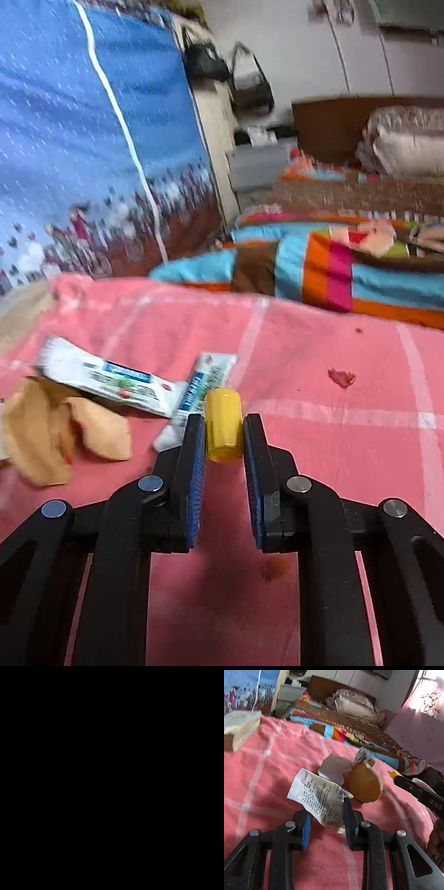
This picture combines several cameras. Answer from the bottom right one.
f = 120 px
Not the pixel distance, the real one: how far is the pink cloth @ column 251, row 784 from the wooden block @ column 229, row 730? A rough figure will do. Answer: About 10 cm
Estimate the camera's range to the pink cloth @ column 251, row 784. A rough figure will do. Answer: About 12 cm
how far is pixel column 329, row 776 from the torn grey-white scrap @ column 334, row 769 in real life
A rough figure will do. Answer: About 1 cm
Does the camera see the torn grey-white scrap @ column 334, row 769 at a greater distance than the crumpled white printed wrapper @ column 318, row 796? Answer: Yep
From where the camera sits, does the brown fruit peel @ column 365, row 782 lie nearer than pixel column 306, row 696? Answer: Yep
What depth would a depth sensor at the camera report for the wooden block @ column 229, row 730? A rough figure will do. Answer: About 12 cm
